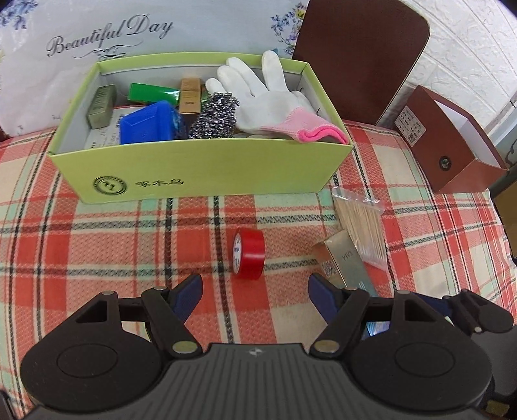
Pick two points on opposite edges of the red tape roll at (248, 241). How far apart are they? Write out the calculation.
Real span ≈ 4.4 cm
Opposite edges: (247, 279), (250, 228)
Span in the image = √((250 − 247)² + (279 − 228)²) = 51 px
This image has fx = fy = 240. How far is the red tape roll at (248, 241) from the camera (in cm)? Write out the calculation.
Depth = focal length × real span / span in the image = 240 × 4.4 / 51 = 20.7 cm
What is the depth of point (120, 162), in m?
0.171
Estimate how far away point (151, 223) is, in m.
0.225
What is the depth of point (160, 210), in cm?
23.3
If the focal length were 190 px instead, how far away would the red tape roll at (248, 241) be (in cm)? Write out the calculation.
Depth = focal length × real span / span in the image = 190 × 4.4 / 51 = 16.4 cm
